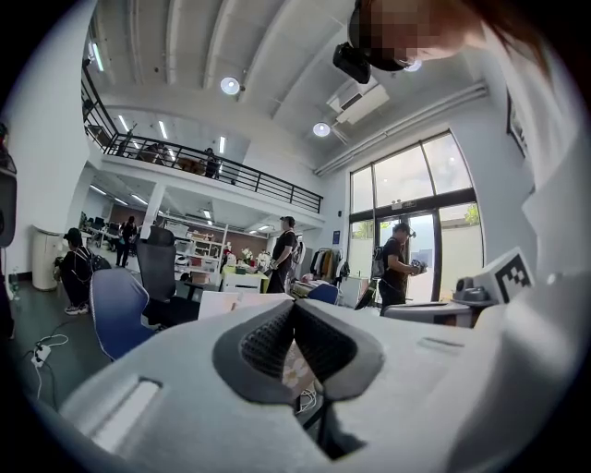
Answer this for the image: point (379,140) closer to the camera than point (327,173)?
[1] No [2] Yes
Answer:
2
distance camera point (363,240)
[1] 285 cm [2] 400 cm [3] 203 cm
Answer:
2
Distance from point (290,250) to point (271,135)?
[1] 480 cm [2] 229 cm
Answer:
1
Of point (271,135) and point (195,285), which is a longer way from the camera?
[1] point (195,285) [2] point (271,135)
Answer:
2
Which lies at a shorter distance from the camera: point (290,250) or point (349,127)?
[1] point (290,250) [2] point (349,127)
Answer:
1
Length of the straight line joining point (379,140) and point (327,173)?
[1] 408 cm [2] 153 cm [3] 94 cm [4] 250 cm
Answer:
4
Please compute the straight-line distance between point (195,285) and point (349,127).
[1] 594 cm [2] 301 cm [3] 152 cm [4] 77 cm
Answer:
1
